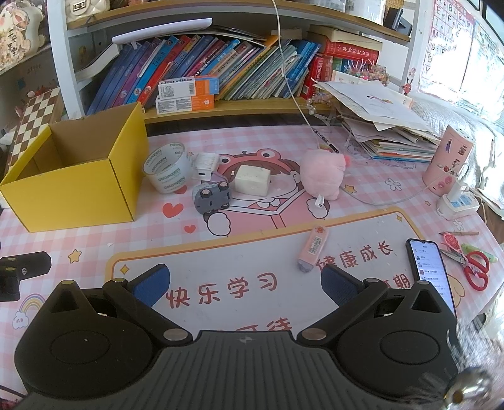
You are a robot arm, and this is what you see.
To place the yellow cardboard box @ x=79, y=174 at the barcode label @ x=317, y=239, which direction across the image would it travel, left or right?
=> Right.
Quick one: the white charger block @ x=251, y=180 wider than 130mm? Yes or no?
=> No.
Would a robot that picked up the white charger block @ x=251, y=180 and carried it to the yellow cardboard box @ x=79, y=174 need to move it farther from the camera or closer to the camera?
=> Closer.
Image-space vertical direction of the yellow cardboard box @ x=79, y=174 relative to the barcode label @ x=317, y=239: up or down?
=> Up.
For a robot that picked up the yellow cardboard box @ x=79, y=174, which way would it carry it to reach the white charger block @ x=251, y=180, left or right in the frame?
=> Right.
